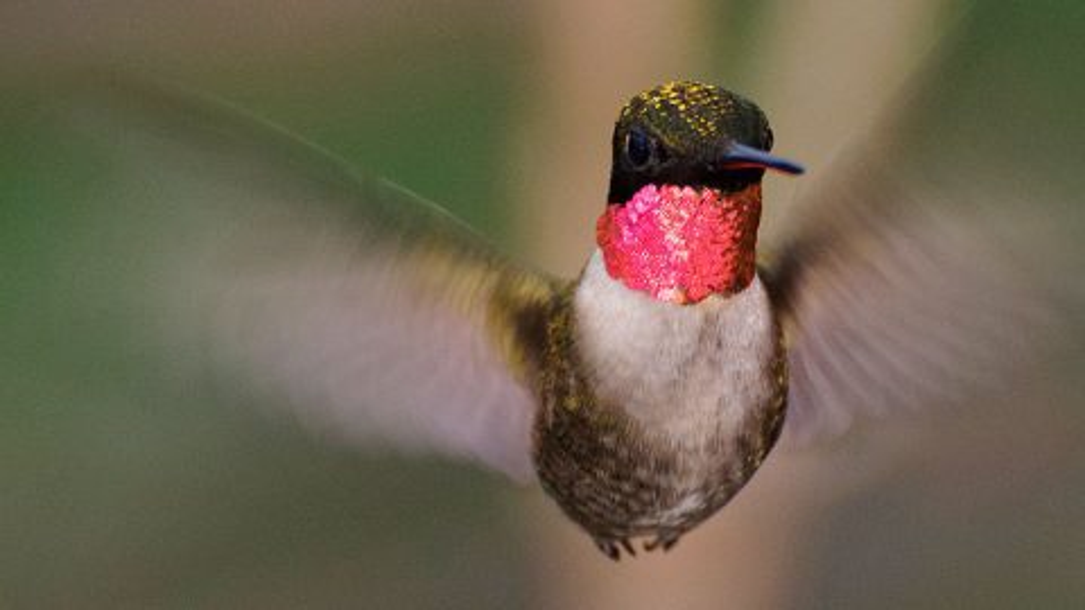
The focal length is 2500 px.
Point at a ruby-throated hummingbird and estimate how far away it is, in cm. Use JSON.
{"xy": [550, 346], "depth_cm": 27.0}
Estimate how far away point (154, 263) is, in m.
0.275
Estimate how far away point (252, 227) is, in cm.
26.0
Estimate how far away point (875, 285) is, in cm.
27.0
